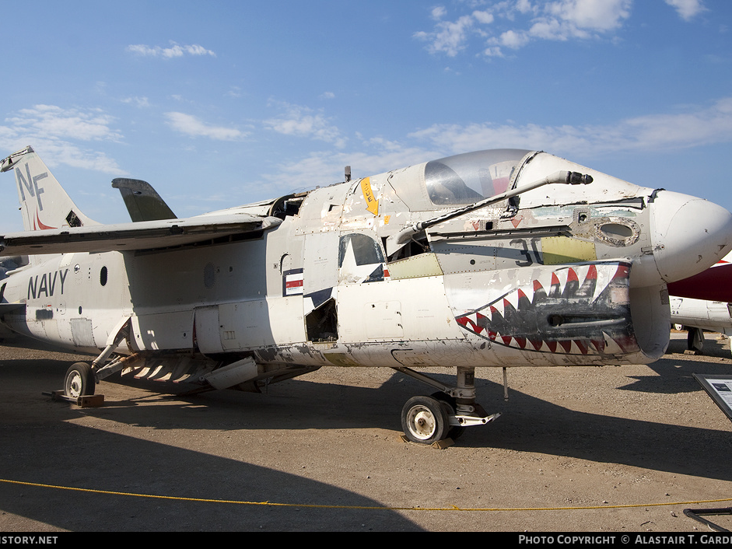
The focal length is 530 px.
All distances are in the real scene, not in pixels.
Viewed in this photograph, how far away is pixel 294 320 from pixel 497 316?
288 cm

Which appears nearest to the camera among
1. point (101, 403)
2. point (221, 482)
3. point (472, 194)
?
point (221, 482)

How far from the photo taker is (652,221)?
5.70 m

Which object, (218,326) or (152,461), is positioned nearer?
(152,461)

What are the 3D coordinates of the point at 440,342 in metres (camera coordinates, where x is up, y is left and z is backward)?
(-0.81, -0.89, -6.39)

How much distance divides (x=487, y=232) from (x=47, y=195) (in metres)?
11.3

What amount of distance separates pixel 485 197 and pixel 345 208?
1.97 meters

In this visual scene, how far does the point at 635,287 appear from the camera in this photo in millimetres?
6101

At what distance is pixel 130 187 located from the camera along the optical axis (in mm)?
11108

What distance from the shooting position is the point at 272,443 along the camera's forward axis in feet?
23.6

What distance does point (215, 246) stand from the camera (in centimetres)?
859

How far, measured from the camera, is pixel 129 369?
985 cm

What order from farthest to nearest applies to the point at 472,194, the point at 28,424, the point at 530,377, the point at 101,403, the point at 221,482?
1. the point at 530,377
2. the point at 101,403
3. the point at 28,424
4. the point at 472,194
5. the point at 221,482

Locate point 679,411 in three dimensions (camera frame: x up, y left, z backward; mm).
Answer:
(-2479, -5661, -9677)

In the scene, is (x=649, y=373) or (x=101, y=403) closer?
(x=101, y=403)

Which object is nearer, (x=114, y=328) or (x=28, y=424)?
(x=28, y=424)

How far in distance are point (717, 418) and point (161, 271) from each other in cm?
984

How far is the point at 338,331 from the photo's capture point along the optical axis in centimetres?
709

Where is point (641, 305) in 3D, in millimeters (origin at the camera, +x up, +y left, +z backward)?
(-370, -3322, -6462)

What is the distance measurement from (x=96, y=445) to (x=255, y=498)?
9.92 ft

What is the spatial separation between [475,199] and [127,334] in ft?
21.9

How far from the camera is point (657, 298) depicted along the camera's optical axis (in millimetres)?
6346

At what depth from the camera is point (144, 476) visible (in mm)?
5649
